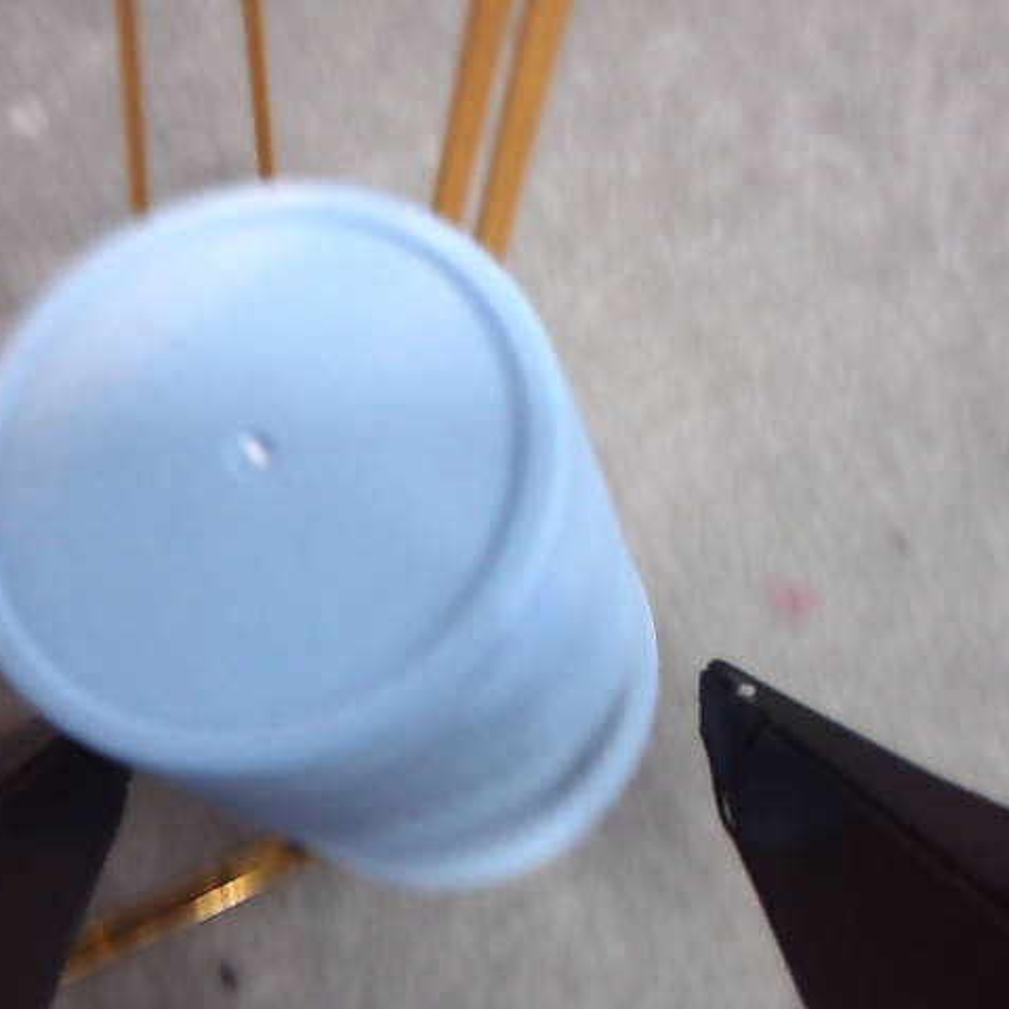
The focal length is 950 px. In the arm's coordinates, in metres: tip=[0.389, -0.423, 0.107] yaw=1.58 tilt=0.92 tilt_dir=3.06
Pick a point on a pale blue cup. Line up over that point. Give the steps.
Pale blue cup: pixel (286, 530)
Going straight down, the gripper lands at: (420, 698)
Error right in the picture ≈ -0.017 m
Error up in the picture ≈ -0.007 m, after correcting for the viewing angle (in raw pixels, the point is above the landing spot)
Picture right, in the arm's axes = (cos(yaw), sin(yaw)) = (cos(1.58), sin(1.58)) = (-0.009, 1.000)
Picture up, in the arm's axes = (-sin(yaw), cos(yaw)) = (-1.000, -0.009)
Move = error right × picture right + error up × picture up = -0.017 × (-0.009, 1.000) + (-0.007) × (-1.000, -0.009) = (0.007, -0.017) m
Goal = tip + move = (0.389, -0.423) + (0.007, -0.017) = (0.396, -0.440) m
Length of the move = √(0.007² + (-0.017)²) = 0.018 m
Lined up before moving (within 0.02 m)? 0.018 < 0.02, so yes
